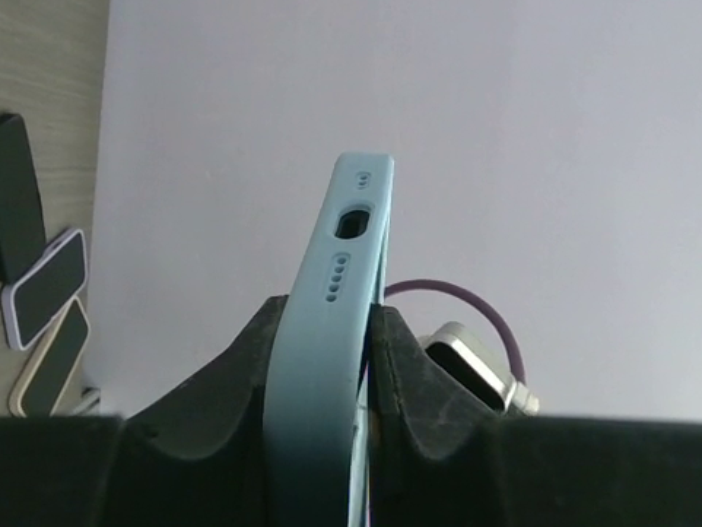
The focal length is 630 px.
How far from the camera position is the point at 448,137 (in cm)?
78.3

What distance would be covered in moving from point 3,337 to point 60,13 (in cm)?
33.7

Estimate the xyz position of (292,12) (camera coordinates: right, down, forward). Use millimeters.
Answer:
(-72, -311, 765)

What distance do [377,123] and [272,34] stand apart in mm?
171

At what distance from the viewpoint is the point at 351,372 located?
0.296 feet

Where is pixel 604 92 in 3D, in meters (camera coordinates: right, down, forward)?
(0.312, -0.210, 0.771)

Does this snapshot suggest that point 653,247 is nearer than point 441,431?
No

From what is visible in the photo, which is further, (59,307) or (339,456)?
(59,307)

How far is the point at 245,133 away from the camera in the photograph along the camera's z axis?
787mm

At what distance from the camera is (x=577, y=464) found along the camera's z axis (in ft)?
0.111

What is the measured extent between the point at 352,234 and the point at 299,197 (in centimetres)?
68.1

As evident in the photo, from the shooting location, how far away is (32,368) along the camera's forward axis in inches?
25.84

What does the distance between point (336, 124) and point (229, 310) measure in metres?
0.276

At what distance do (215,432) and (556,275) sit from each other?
2.568ft

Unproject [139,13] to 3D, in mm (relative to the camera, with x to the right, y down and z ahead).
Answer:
(-266, -313, 767)

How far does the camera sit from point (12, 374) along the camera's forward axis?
0.632 metres

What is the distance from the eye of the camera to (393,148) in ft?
2.580

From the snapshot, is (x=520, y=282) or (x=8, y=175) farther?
(x=520, y=282)

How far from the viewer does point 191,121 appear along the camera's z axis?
2.580 feet

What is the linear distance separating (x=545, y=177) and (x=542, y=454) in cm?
79.7

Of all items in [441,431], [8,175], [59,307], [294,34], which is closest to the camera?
[441,431]

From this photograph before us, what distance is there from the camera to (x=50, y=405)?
0.702 metres

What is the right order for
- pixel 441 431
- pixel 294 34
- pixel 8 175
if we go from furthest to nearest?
pixel 294 34 > pixel 8 175 > pixel 441 431
